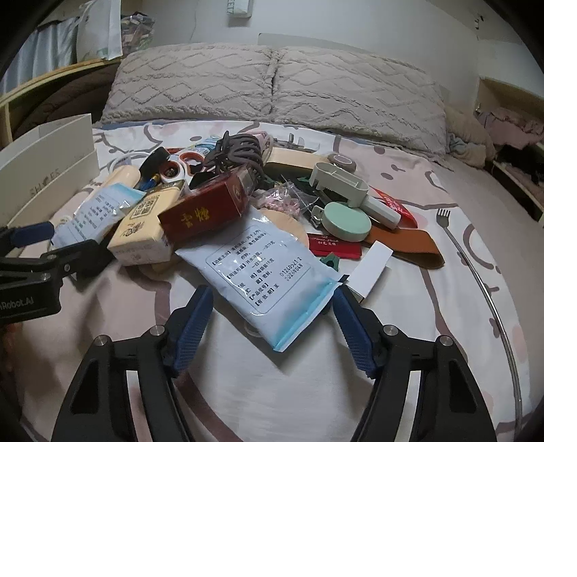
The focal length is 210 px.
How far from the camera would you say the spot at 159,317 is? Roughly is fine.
around 113 millimetres
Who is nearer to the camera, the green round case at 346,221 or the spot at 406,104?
the green round case at 346,221
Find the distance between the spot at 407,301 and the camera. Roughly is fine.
around 141 millimetres
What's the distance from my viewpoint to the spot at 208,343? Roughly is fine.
around 109 millimetres
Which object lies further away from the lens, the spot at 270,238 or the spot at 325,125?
the spot at 325,125
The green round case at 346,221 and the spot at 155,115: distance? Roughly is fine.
around 686 millimetres
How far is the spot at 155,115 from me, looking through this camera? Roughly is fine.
around 529 millimetres
